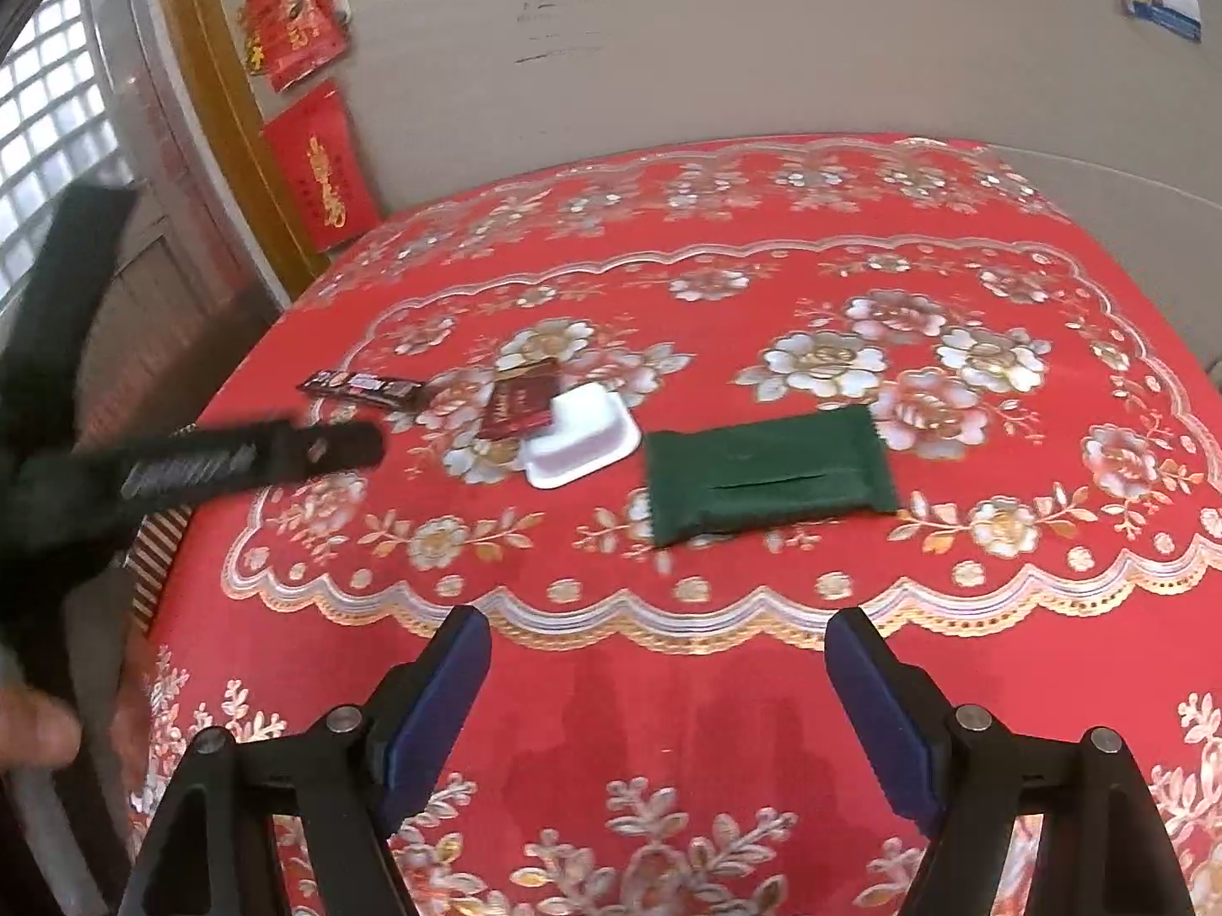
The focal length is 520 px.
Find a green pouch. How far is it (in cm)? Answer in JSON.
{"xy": [768, 476], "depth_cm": 19.4}
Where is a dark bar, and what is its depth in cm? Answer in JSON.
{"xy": [363, 389], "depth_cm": 29.7}
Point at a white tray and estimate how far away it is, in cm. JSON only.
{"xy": [583, 438], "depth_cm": 21.7}
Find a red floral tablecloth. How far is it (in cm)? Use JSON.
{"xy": [726, 703], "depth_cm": 15.2}
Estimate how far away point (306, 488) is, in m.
0.262
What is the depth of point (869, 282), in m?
0.282
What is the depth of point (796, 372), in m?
0.241
